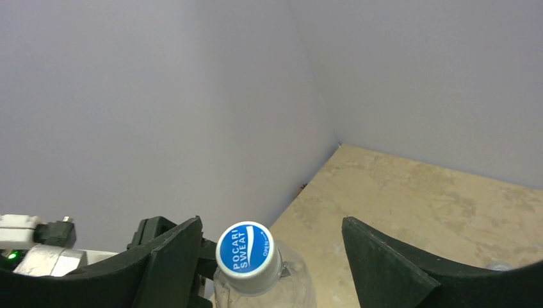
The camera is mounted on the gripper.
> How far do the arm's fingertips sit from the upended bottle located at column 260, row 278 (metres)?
0.026
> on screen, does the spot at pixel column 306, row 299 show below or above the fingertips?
below
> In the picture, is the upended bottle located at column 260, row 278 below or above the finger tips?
below
